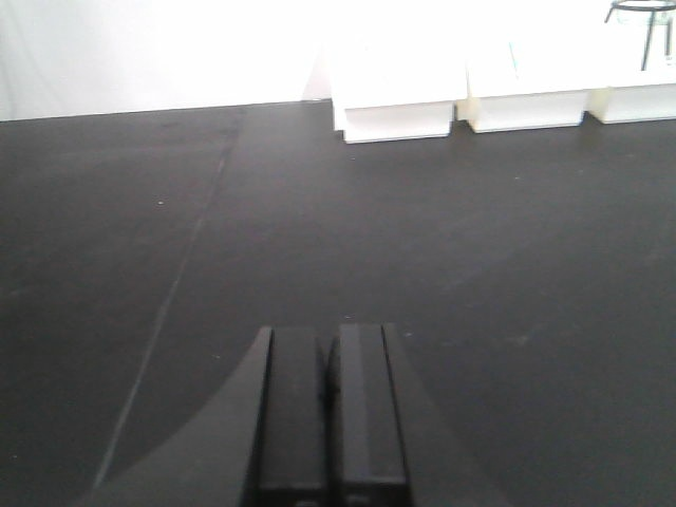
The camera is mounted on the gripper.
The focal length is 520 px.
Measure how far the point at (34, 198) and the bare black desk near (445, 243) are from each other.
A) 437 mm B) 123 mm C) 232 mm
A)
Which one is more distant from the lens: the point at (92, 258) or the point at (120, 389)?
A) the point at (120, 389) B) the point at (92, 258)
B)
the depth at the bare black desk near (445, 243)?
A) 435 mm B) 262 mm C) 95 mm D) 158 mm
A)
